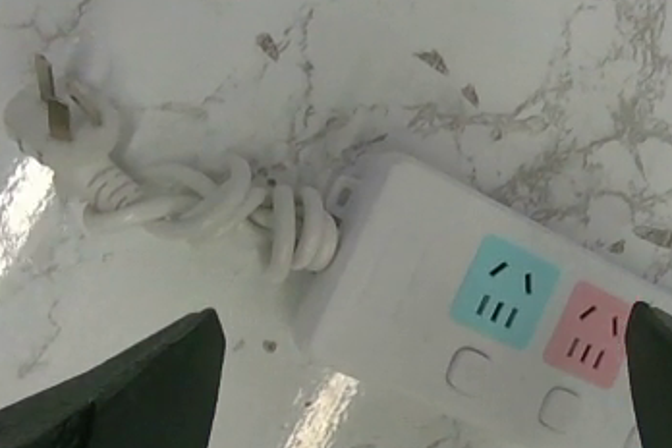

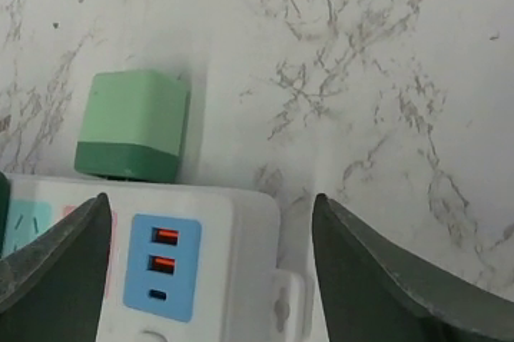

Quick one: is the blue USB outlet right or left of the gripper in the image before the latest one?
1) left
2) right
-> 2)
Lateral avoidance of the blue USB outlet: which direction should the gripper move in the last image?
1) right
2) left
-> 1)
